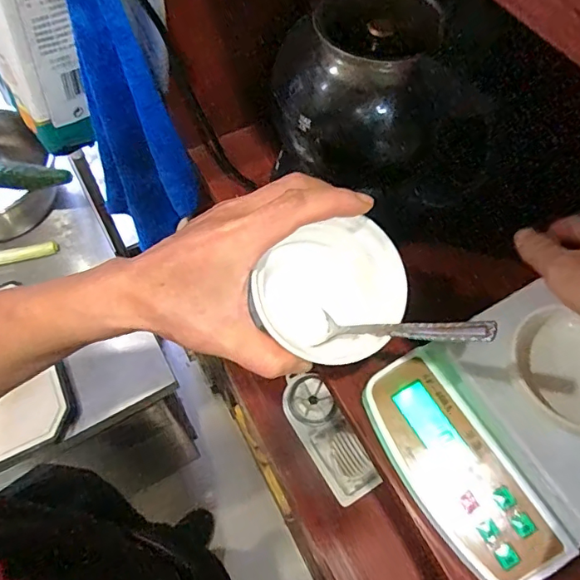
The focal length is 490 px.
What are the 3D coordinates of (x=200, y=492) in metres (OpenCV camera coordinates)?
(-0.261, 0.587, 1.445)

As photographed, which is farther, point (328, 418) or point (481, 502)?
point (328, 418)

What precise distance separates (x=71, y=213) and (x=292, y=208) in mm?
787

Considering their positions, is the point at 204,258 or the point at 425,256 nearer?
the point at 204,258

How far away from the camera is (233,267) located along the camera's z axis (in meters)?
0.273

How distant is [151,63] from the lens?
0.413 m

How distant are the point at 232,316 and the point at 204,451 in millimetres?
1289

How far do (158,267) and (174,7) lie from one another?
0.734 ft

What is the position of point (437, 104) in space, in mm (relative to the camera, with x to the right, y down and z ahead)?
(104, -132, 353)

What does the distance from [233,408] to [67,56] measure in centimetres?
107.7

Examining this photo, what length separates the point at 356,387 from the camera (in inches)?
16.00

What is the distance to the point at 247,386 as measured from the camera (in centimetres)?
136.1

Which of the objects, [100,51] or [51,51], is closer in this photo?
[100,51]

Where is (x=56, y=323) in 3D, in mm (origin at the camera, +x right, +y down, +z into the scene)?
(-149, 21, 308)

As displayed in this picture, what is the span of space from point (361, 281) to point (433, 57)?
158mm

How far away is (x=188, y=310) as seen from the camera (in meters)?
0.282

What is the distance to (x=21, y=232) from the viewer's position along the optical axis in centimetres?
87.9

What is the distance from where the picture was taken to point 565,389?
359mm

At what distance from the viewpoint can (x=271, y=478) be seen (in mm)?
1304

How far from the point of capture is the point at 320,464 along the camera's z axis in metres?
0.685

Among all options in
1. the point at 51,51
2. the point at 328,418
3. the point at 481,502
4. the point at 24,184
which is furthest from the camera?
the point at 24,184

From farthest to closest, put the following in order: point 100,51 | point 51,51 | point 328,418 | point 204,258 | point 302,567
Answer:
point 302,567 > point 328,418 > point 51,51 > point 100,51 > point 204,258

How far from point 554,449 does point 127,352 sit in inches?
24.48
